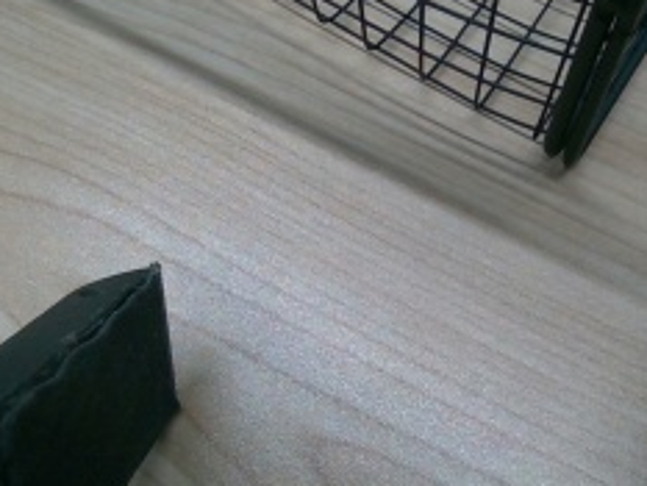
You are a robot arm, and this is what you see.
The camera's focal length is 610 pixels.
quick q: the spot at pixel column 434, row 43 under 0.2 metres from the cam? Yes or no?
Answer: yes
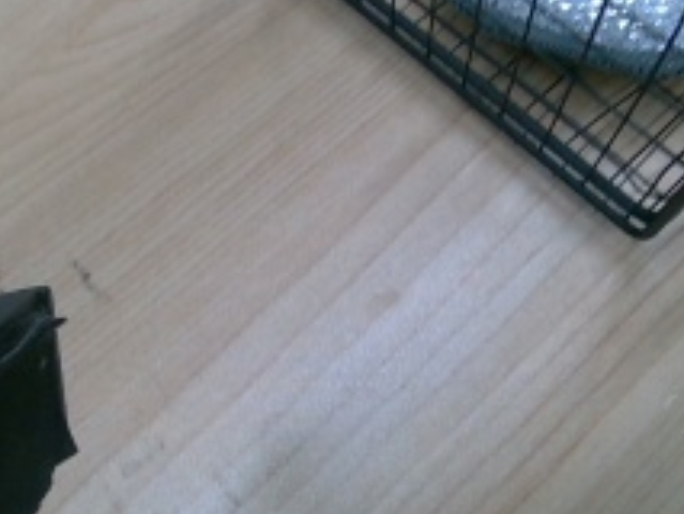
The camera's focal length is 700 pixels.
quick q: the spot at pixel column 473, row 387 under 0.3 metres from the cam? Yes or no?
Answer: yes
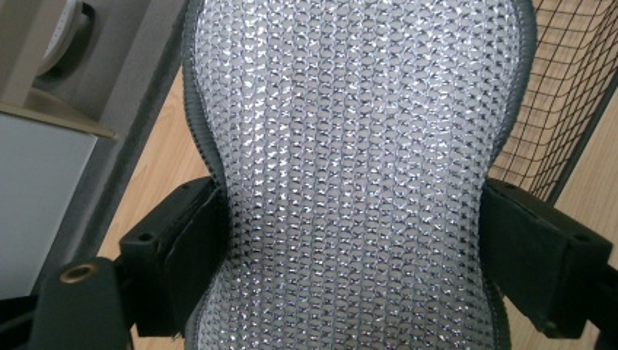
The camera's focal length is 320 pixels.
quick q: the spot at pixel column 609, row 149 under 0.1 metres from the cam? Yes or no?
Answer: no
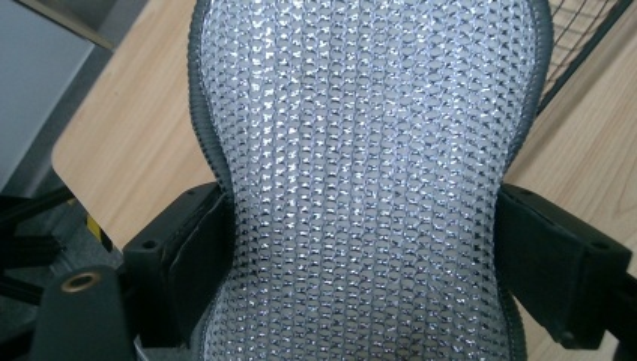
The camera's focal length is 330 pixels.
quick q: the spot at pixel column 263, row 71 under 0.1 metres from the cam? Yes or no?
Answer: yes
